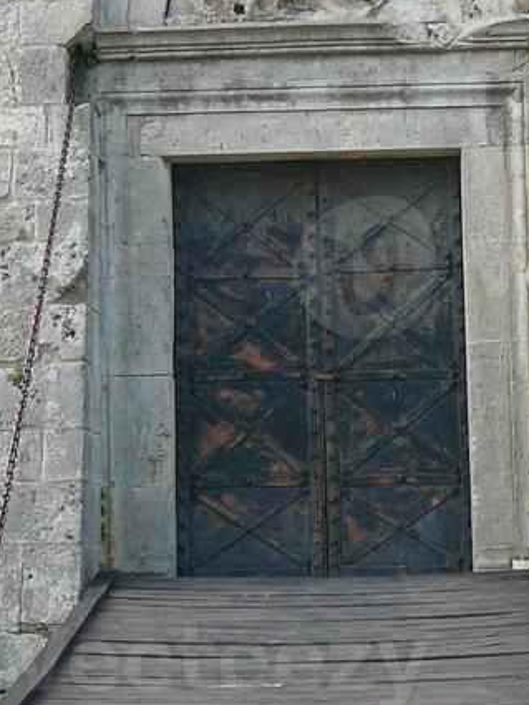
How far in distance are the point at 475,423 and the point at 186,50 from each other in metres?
2.13

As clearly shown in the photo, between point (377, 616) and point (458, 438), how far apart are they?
48.6 inches

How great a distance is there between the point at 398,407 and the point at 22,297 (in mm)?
1771

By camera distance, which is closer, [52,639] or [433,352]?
[52,639]

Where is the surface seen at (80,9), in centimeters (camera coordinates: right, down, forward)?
(-83, -154, 678)

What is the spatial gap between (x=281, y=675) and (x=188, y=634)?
52cm

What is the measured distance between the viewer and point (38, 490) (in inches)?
254

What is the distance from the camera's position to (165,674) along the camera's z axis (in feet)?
17.9

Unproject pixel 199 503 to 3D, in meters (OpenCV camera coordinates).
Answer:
(-0.29, 0.68, 6.92)

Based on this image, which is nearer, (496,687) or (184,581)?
(496,687)

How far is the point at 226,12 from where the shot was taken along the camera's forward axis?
692 cm

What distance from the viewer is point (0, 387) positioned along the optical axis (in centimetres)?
655

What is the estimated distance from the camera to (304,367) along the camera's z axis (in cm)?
697

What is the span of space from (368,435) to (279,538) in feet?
2.02

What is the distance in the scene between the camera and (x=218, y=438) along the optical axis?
22.8 ft

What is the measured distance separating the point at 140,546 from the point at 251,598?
773 mm

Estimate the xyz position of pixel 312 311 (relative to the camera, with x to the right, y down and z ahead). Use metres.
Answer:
(0.22, -0.19, 7.00)

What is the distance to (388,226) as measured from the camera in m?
7.04

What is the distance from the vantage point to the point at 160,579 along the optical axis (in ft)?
21.5

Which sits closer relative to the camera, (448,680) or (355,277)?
(448,680)

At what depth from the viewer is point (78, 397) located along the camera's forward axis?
21.3 ft
